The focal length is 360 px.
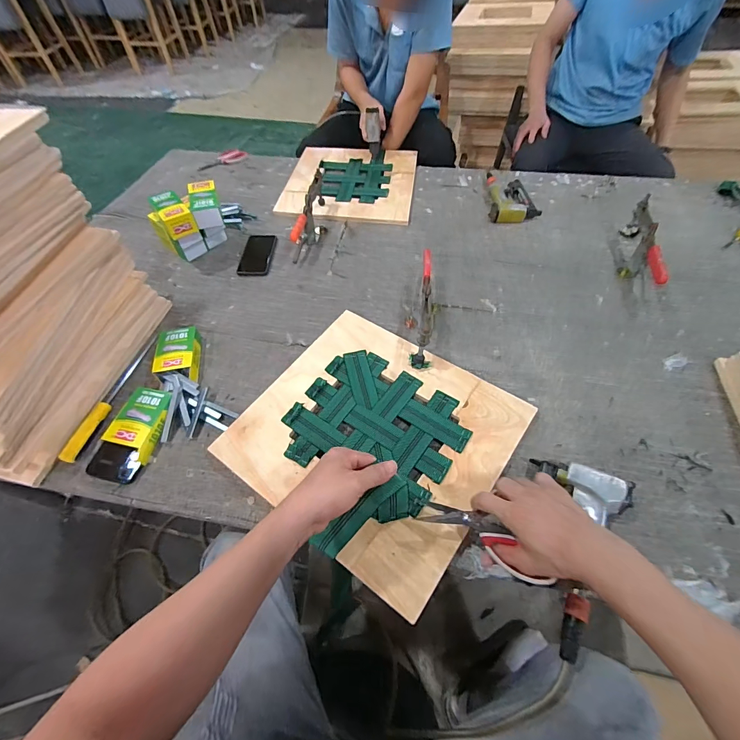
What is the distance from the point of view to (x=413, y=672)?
831 millimetres

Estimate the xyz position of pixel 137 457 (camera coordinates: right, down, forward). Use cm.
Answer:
(-39.1, 14.7, 59.9)

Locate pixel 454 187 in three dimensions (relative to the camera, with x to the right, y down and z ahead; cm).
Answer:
(26.7, -57.8, 112.9)

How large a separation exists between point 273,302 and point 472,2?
78.37 inches

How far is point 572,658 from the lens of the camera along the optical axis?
0.439m

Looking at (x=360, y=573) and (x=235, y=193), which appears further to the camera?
(x=235, y=193)

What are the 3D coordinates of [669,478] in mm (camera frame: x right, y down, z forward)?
(482, 174, 575)

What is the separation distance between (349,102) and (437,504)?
1458 millimetres

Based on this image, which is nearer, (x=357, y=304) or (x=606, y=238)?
(x=357, y=304)

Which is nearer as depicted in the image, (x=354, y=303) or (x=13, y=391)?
(x=13, y=391)

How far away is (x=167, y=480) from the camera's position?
59.7 centimetres

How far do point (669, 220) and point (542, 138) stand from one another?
0.528 metres

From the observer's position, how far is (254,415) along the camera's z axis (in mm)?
646

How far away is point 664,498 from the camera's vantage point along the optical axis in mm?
559

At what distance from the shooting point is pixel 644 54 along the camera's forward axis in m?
1.138

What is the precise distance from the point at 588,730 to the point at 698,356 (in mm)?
674

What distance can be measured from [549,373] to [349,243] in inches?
23.79

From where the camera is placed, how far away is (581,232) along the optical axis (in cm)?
97.3

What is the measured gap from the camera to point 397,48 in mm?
1144

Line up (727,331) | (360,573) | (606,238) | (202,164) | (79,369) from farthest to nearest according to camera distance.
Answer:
1. (202,164)
2. (606,238)
3. (727,331)
4. (79,369)
5. (360,573)

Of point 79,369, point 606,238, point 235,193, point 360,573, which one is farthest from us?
point 235,193

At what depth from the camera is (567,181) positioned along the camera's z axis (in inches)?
44.69

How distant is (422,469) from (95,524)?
109.7 centimetres
